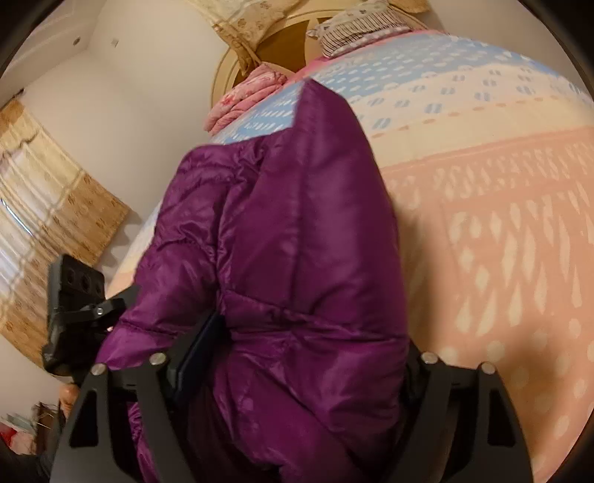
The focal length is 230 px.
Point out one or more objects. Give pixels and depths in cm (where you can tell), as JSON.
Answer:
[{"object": "folded pink blanket", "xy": [244, 97], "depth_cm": 110.2}, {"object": "wooden headboard", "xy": [281, 37]}]

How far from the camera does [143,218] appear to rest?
1624 millimetres

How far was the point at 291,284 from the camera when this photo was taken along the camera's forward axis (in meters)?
0.088

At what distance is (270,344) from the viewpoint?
9.1 centimetres

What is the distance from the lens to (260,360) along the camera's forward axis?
0.089 metres

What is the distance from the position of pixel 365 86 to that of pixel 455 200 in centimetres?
36.4

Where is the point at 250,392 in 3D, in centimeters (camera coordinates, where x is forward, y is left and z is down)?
(7.9, 1.6, 5.7)

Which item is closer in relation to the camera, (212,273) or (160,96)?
(212,273)

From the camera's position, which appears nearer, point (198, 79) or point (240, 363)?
point (240, 363)

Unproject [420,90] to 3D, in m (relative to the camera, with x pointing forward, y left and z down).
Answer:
(0.213, -0.181, -0.224)

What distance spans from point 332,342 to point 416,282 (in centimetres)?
6.0

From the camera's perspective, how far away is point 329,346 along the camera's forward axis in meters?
0.075

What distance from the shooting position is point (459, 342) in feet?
0.238

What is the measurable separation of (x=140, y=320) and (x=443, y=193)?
0.196 metres

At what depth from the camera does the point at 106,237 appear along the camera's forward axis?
131.2 centimetres

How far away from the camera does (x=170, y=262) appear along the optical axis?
4.64 inches

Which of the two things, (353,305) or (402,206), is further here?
(402,206)

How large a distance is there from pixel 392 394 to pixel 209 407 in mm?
74
